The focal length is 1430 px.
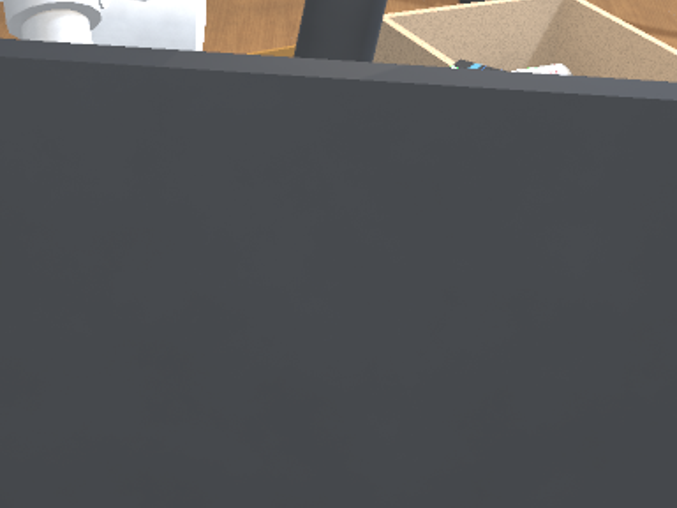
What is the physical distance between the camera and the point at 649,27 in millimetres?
1948

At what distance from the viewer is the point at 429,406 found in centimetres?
66.9

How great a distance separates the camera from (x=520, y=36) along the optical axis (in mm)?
1669

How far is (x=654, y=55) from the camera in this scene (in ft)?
5.103

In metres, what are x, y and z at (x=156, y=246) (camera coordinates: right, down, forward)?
(-0.080, -0.003, 0.628)

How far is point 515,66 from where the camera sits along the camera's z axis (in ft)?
5.534

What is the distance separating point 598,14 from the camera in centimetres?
162.7

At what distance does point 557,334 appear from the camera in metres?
0.649

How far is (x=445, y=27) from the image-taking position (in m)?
1.610

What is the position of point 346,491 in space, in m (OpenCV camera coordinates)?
(0.004, 0.115, 0.694)

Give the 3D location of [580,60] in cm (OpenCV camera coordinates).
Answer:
(28.1, -22.4, 167.0)

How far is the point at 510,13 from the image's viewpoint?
1646 mm
